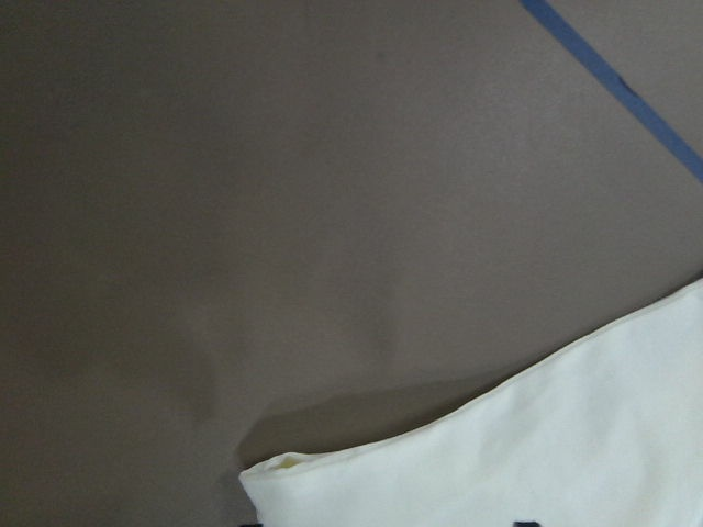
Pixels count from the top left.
For this image, determine the depth of the point at (187, 245). (Unit: inches) Digits only.
7.1
Not the pixel distance, the real one: how far is the point at (677, 324) from the point at (479, 255)? (Unit: inches) Digits only.
4.2
Checking: how far is the point at (369, 446) from my camera right now? (Unit: inches) Digits only.
7.7
From the camera, how far is the point at (588, 367)? (Unit: inches) Digits only.
8.9
So is the point at (219, 418) further from the camera than 4.5 inches, would you say? (yes/no)
yes
How far back from the lens is the point at (381, 321)? (Unit: inches) Digits only.
7.9
Tell me how far into the scene the point at (479, 255) sits, measured from the camera. (Unit: inches) Digits only.
8.3
